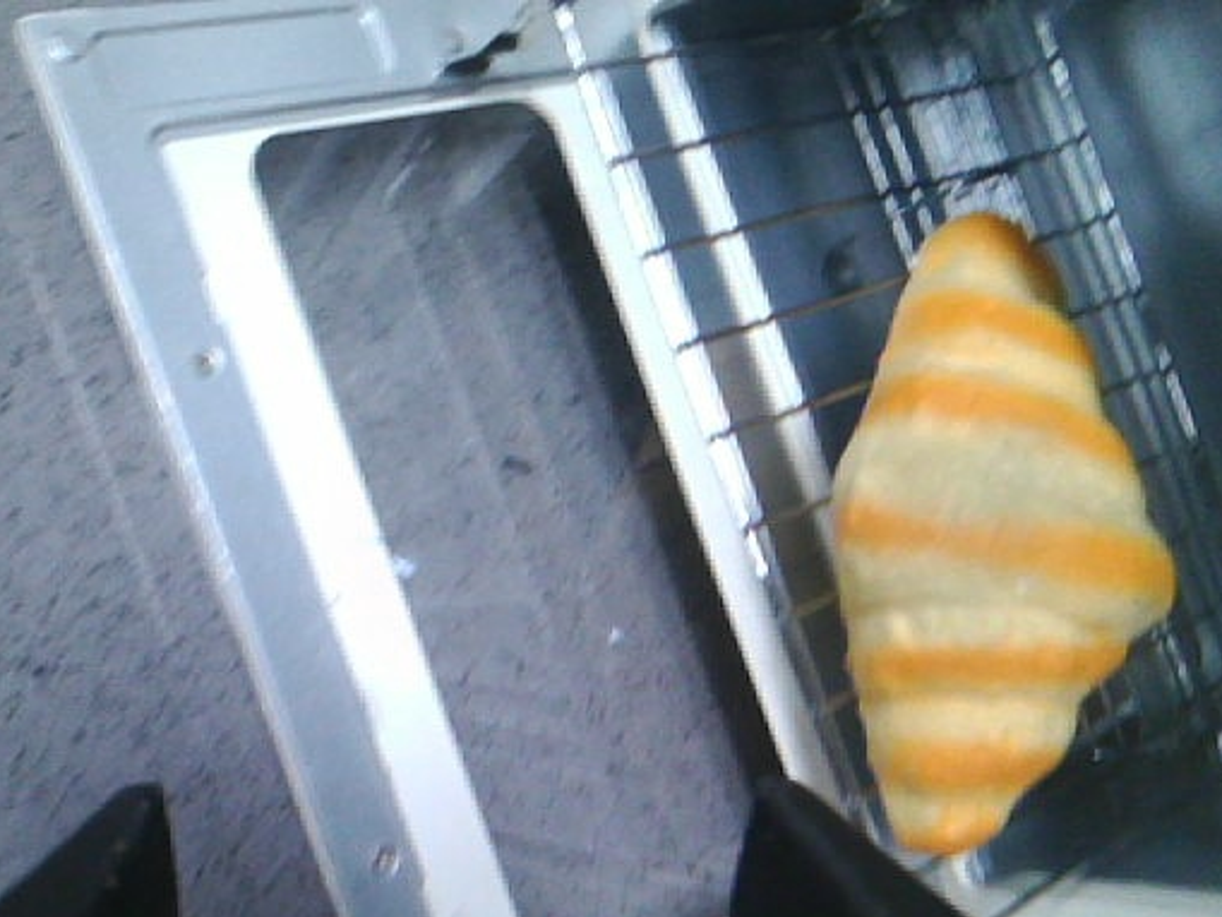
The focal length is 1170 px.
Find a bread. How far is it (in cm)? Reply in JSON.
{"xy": [1002, 562], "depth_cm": 26.3}
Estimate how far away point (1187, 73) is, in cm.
38.7
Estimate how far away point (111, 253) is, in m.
0.256
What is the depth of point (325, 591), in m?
0.260
